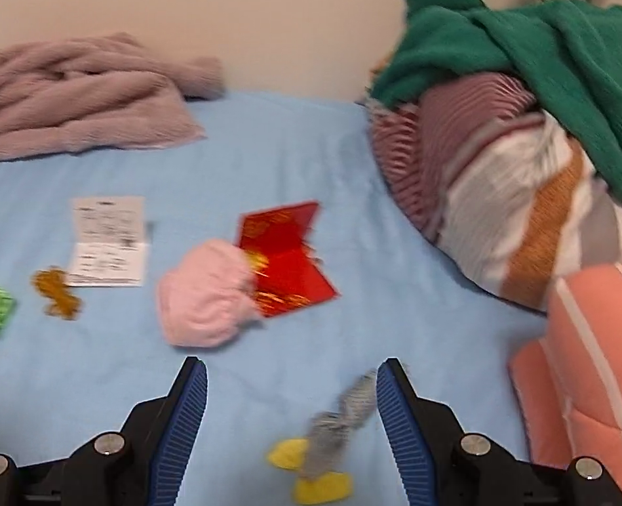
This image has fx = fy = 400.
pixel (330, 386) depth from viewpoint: 35.0 cm
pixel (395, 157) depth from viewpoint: 54.9 cm
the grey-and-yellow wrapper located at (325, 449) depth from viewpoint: 29.4 cm
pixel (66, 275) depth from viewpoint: 38.0 cm
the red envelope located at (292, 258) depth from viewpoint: 45.6 cm
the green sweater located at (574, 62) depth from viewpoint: 37.0 cm
